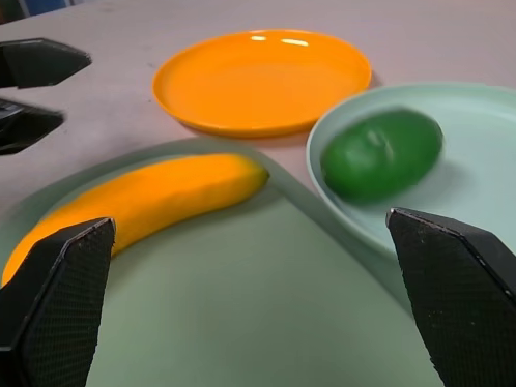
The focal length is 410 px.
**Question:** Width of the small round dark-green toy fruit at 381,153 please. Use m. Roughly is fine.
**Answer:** 0.05 meters

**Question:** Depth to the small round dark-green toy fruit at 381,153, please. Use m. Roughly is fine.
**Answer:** 0.23 meters

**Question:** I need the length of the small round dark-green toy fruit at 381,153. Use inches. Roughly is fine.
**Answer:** 3 inches

